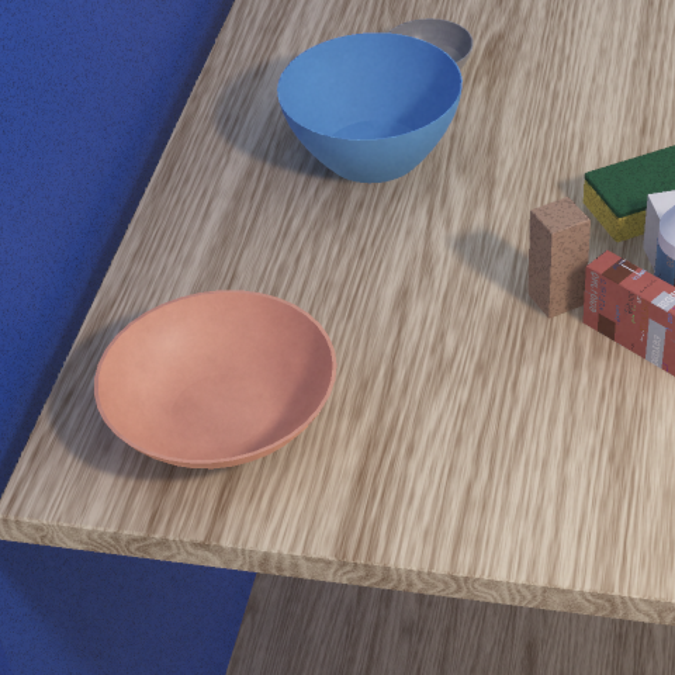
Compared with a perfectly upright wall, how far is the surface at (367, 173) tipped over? 33 deg
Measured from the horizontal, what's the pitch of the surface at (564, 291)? 90 deg
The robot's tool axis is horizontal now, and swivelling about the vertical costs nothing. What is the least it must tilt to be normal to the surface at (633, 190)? 90 deg
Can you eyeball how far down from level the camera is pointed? 44 deg
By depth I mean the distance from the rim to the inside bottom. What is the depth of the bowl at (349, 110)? 0.07 m
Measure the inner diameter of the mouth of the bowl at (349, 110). 0.16 m
